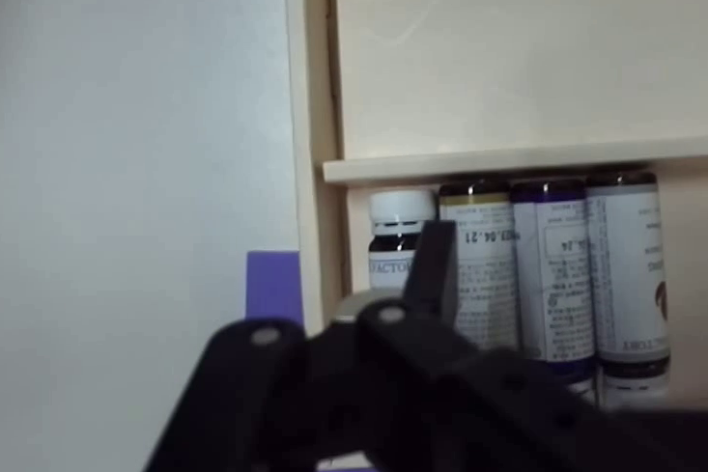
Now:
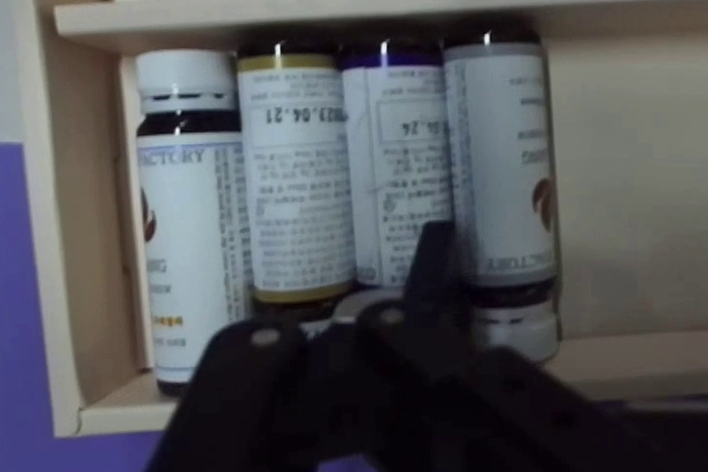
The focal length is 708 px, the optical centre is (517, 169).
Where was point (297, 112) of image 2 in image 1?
[488, 234]
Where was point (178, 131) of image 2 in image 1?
[399, 248]
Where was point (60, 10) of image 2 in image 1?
[326, 165]
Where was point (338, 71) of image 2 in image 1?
[512, 203]
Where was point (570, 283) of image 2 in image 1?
[676, 359]
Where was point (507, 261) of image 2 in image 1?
[637, 343]
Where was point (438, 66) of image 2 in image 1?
[583, 199]
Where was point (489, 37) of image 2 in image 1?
[621, 179]
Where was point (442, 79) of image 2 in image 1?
[586, 209]
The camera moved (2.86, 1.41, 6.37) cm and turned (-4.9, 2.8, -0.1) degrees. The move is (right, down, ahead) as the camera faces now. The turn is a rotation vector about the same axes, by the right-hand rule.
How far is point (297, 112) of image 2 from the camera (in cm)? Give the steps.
In image 1: (488, 234)
Lens distortion: small
Without the rotation = (488, 234) rotated by (4.9, -2.8, 0.1) degrees = (453, 173)
Parallax in x = 453 - 297 = 156 px
Pixels from centre = 453 - 517 = -64 px
Depth = (focal length * move right - pixels from centre * move ahead) / parallax = (708 * 2.86 - (-64) * 6.37) / 156 = (2024.88 - (-407.68)) / 156 = 2432.56 / 156 = 15.6 cm
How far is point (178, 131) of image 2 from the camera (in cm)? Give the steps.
In image 1: (399, 248)
Lens distortion: small
Without the rotation = (399, 248) rotated by (4.9, -2.8, 0.1) degrees = (364, 187)
Parallax in x = 364 - 178 = 186 px
Pixels from centre = 364 - 517 = -153 px
Depth = (focal length * move right - pixels from centre * move ahead) / parallax = (708 * 2.86 - (-153) * 6.37) / 186 = (2024.88 - (-974.61)) / 186 = 2999.49 / 186 = 16.1 cm
